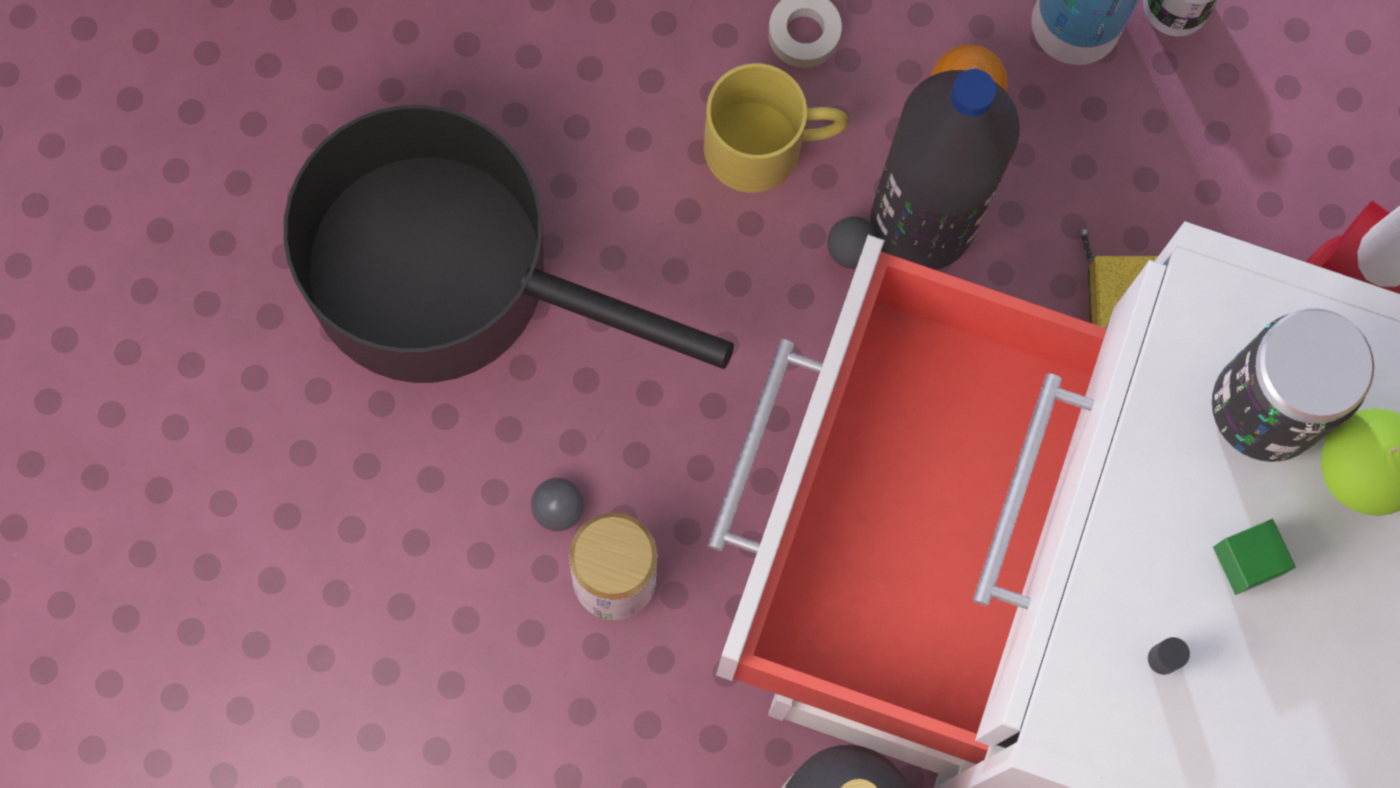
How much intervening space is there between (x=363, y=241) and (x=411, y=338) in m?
0.092

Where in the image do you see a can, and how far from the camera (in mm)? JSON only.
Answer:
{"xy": [613, 566], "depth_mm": 1792}

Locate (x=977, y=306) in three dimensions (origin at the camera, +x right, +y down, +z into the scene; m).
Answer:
(0.200, -0.063, 1.729)

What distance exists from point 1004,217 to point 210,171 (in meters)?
0.658

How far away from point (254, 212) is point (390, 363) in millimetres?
199

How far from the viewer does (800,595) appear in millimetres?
1752

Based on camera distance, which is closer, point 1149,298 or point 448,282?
point 1149,298

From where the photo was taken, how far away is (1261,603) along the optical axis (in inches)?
58.12

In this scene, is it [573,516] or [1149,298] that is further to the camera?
[573,516]

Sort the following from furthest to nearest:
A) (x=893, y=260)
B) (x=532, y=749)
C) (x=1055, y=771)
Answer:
(x=532, y=749), (x=893, y=260), (x=1055, y=771)

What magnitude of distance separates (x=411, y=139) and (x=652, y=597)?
41.8cm

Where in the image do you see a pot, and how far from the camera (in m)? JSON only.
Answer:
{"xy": [436, 249], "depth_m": 1.966}

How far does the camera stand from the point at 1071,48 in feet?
6.526

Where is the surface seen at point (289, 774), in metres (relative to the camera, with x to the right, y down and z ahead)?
(-0.320, 0.297, 1.872)

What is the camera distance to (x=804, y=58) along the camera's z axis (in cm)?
199.6

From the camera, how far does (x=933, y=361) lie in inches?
70.63

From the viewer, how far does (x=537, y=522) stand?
1.902 metres

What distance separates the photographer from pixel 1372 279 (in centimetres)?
185.3

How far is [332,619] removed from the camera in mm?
1900
